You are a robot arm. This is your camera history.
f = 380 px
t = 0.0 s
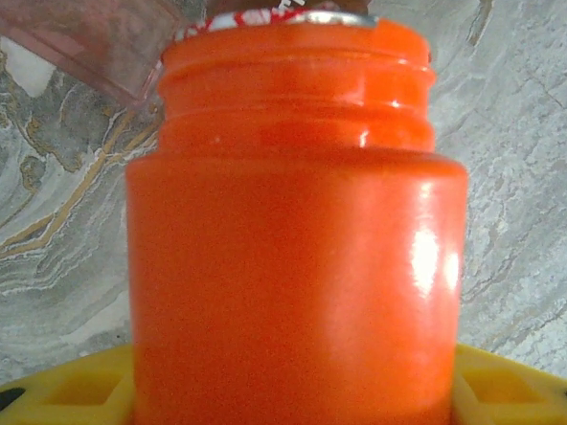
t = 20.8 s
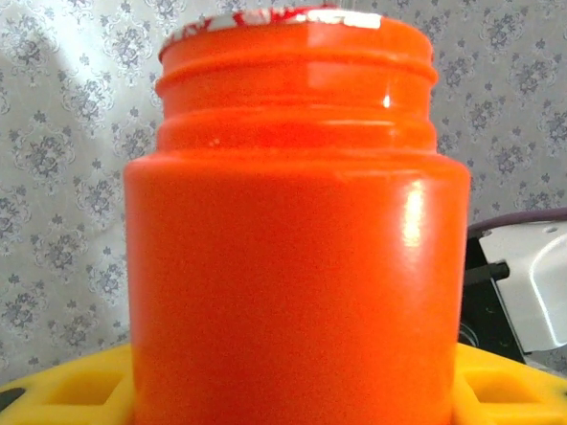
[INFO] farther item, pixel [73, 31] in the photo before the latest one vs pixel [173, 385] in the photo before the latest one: pixel [73, 31] in the photo before the latest one
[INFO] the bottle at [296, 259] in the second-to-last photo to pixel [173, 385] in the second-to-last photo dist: 2.7 cm
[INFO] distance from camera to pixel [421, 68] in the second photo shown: 5.6 cm
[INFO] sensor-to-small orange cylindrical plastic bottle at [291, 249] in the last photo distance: 4.6 cm
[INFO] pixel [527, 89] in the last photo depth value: 58.0 cm
